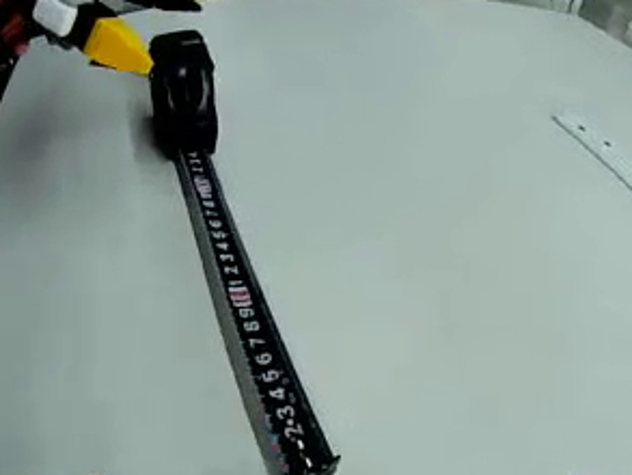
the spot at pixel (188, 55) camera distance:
30.4 centimeters
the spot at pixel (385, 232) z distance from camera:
30.0 centimeters
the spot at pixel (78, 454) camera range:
18.1 centimeters
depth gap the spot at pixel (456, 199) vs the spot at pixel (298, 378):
12.6 centimeters
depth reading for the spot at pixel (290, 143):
36.4 centimeters
